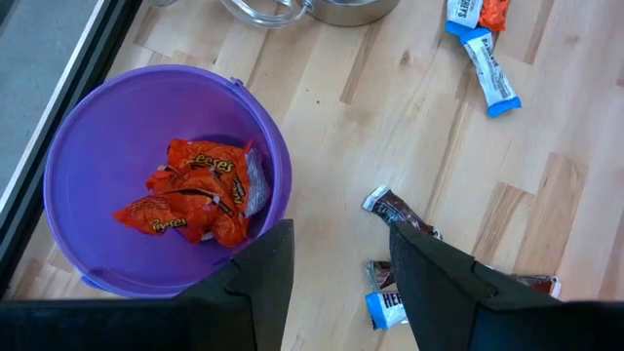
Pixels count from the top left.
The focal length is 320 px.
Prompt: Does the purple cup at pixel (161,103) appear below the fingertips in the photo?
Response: No.

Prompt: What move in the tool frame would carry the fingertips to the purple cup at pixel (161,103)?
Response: It's 12.5 cm to the left, 2.8 cm up and 14.3 cm forward.

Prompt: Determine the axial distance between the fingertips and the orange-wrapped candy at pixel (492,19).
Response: I'd say 25.4 cm.

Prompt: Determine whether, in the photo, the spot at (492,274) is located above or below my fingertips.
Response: In the photo, the spot at (492,274) is below the fingertips.

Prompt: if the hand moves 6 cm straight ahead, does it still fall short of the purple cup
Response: Yes

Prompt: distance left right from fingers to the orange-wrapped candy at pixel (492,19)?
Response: 16.8 cm to the right, more or less.

